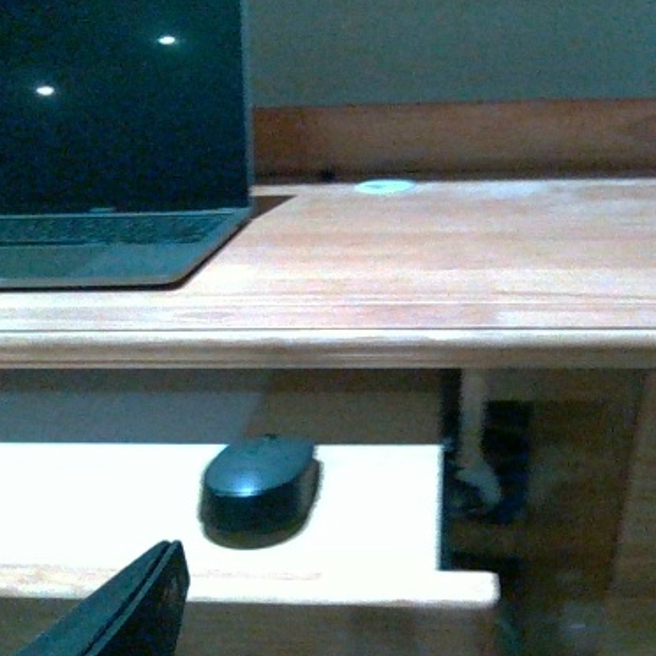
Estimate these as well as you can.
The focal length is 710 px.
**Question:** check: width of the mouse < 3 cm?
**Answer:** nope

